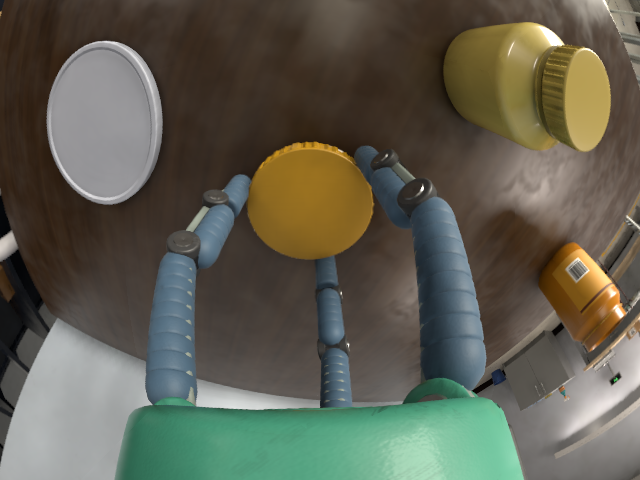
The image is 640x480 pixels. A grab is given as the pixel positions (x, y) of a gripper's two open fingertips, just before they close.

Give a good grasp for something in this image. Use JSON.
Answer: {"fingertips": [[536, 161], [538, 14]]}

